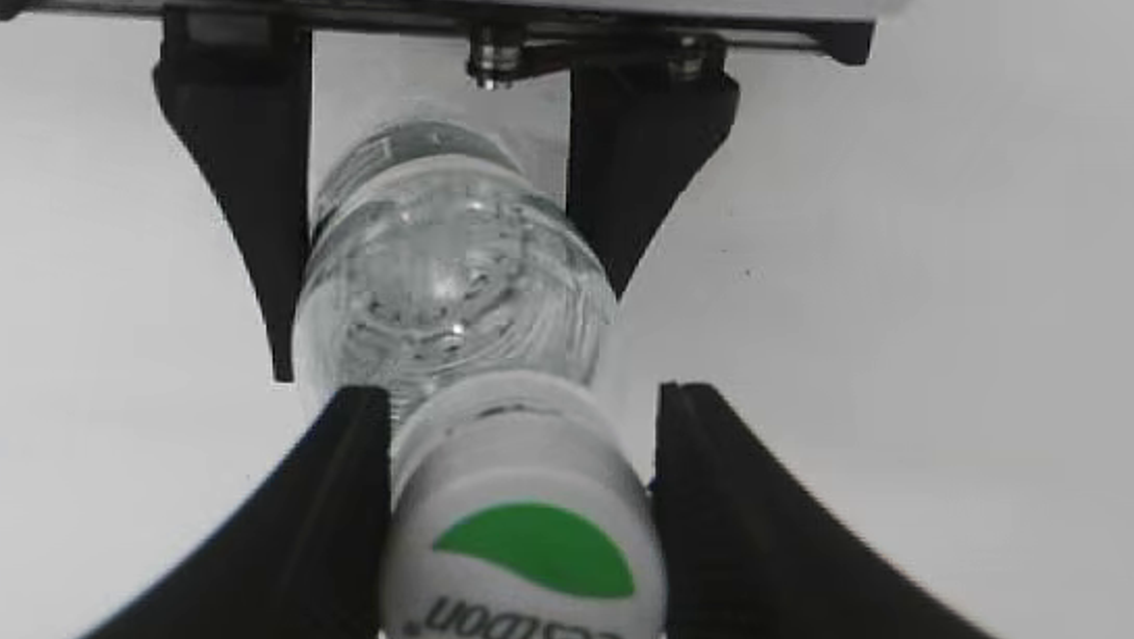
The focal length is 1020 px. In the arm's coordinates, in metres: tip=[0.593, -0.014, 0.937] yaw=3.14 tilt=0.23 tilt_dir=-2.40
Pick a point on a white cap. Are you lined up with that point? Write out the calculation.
White cap: pixel (519, 585)
Spot straight below the gripper: (527, 467)
Error right in the picture: about -0.004 m
Error up in the picture: about -0.003 m
Picture right, in the arm's axes = (cos(yaw), sin(yaw)) = (cos(3.14), sin(3.14)) = (-1.000, 0.002)
Picture up, in the arm's axes = (-sin(yaw), cos(yaw)) = (-0.002, -1.000)
Move = error right * picture right + error up * picture up = -0.004 * (-1.000, 0.002) + (-0.003) * (-0.002, -1.000) = (0.004, 0.003) m
Target = tip + move = (0.593, -0.014) + (0.004, 0.003) = (0.597, -0.011) m
Length of the move = sqrt(0.004^2 + 0.003^2) = 0.005 m
Lined up (within 0.02 m)? 0.005 < 0.02, so yes
